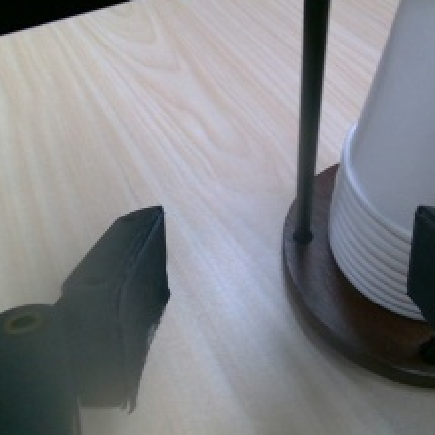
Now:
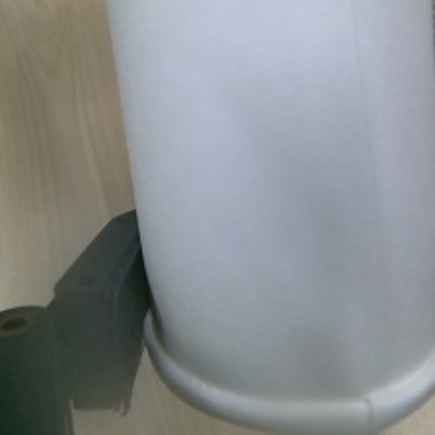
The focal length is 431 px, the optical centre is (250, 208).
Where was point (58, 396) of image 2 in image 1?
on the gripper
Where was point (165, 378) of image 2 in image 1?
moved
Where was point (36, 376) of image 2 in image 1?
on the gripper
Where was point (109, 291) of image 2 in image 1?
on the gripper
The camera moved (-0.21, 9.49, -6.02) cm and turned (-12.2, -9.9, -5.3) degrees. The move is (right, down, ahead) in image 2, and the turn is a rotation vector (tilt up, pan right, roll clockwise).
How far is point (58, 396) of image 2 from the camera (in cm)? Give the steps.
Same point in image 1: it moves with the camera, so can't triangulate
Estimated depth ≈ 5.1 cm
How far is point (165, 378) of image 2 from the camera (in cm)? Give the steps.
Same point in image 1: it moved, so can't triangulate
Estimated depth ≈ 7.5 cm
